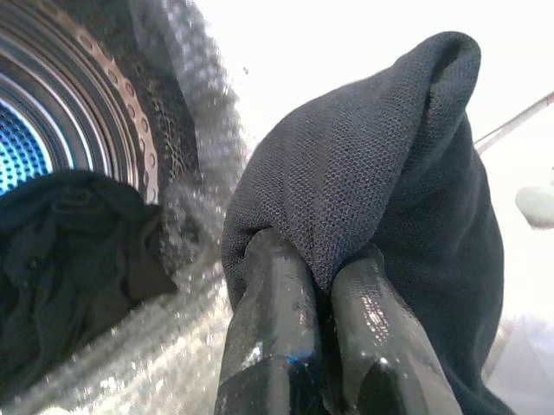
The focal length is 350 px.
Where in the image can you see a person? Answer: I can't answer that: there isn't a person in the photo.
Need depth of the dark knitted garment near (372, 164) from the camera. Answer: 74 mm
